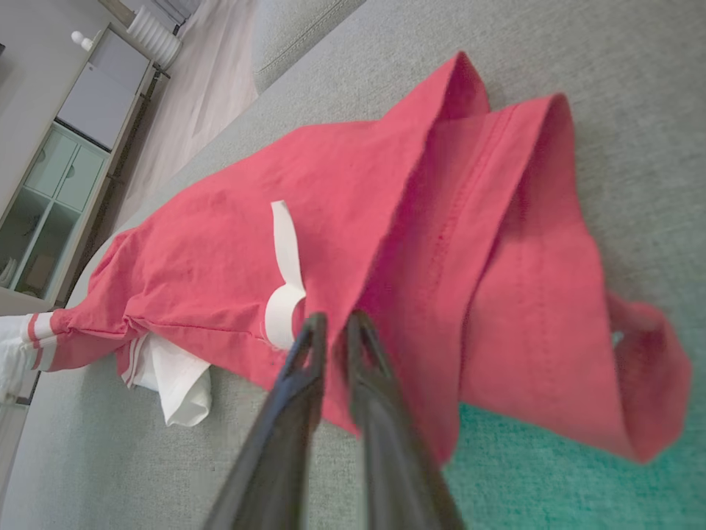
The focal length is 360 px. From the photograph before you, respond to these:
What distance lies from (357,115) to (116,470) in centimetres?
28.4

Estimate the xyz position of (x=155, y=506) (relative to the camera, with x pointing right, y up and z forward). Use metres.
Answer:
(-0.116, -0.142, 0.194)

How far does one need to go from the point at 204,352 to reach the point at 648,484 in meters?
0.176

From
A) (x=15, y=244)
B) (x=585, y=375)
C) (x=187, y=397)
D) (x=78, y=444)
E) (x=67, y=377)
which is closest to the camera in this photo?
(x=585, y=375)

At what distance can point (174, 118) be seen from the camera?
210.2 centimetres

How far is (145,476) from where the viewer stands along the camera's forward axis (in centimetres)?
20.8

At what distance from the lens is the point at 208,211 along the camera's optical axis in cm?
19.3

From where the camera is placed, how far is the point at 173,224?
20.9 cm

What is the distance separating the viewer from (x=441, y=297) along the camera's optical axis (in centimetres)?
10.3

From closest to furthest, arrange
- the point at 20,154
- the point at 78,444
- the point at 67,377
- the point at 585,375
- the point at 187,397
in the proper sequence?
1. the point at 585,375
2. the point at 187,397
3. the point at 78,444
4. the point at 67,377
5. the point at 20,154

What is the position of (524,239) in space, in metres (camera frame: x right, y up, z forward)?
(0.046, 0.007, 0.101)

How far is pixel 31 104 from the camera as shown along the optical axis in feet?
6.944

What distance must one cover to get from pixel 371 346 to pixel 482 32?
0.539ft

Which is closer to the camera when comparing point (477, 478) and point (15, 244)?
point (477, 478)

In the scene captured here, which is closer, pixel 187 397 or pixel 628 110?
pixel 628 110

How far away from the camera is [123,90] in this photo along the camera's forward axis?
7.558ft

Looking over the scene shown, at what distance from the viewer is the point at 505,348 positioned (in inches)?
3.54

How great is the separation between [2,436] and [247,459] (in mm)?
2544

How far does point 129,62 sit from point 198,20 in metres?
0.728

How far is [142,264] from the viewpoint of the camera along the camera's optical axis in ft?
0.736

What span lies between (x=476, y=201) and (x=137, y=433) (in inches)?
10.10

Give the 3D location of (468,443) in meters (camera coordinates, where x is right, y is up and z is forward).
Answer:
(0.036, -0.055, 0.109)

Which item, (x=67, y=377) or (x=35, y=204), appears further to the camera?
(x=35, y=204)
